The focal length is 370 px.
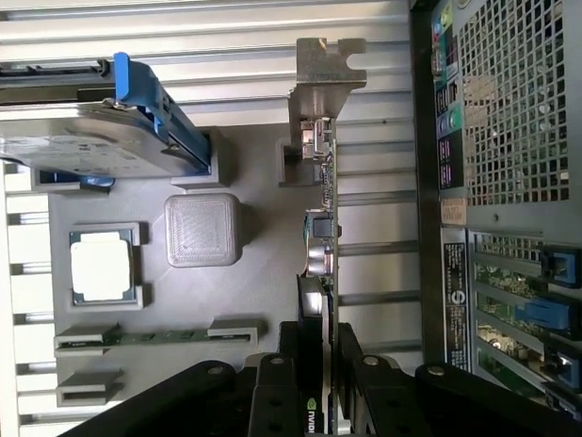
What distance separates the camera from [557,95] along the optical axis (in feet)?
0.49

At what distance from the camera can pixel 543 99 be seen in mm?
159

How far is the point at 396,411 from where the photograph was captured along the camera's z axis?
85mm

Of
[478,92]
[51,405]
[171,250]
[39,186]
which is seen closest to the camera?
[171,250]

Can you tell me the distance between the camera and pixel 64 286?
0.28 m

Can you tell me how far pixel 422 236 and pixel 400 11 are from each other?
177 mm

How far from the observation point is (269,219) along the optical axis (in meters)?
0.29

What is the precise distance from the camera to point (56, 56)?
28.9 centimetres

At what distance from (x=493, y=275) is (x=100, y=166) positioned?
0.26 meters

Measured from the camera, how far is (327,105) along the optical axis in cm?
15.6

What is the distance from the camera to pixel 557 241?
15.4cm

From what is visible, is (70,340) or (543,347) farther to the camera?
(70,340)

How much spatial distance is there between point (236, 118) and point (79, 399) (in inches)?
9.26

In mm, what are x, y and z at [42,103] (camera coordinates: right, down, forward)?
(-92, -43, 136)

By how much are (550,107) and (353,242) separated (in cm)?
16.2

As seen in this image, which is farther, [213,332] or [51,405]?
[51,405]

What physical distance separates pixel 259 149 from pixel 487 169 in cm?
15.7

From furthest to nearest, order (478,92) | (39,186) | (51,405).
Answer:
1. (51,405)
2. (39,186)
3. (478,92)

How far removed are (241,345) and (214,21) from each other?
9.75 inches

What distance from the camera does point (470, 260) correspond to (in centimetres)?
26.8

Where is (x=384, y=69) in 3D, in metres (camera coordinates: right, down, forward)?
(0.073, -0.117, 0.291)

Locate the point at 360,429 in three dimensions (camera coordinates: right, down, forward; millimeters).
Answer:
(18, 56, 98)

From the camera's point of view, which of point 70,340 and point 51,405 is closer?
point 70,340
